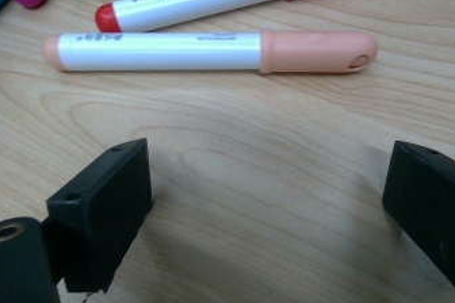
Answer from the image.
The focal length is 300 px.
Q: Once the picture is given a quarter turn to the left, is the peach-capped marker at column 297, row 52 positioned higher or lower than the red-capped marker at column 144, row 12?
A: Higher
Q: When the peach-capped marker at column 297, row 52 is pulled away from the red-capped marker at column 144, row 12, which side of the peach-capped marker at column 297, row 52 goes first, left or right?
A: Right
